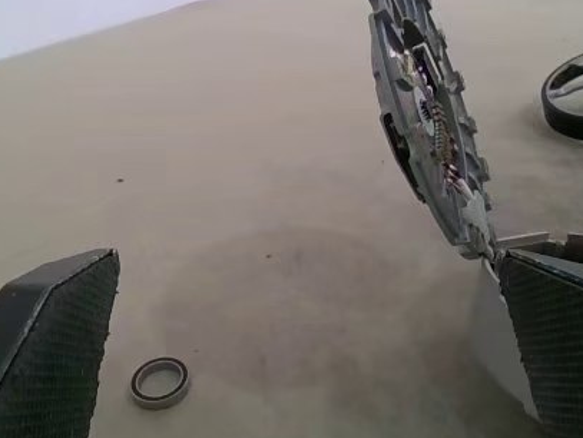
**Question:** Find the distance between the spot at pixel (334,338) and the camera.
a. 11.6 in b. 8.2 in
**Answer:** b

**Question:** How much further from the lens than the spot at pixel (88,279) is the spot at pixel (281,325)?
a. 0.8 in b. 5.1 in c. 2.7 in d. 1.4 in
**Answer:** b

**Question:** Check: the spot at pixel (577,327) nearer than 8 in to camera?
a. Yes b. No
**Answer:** a

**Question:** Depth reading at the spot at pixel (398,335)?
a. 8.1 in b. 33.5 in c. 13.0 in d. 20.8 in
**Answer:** a

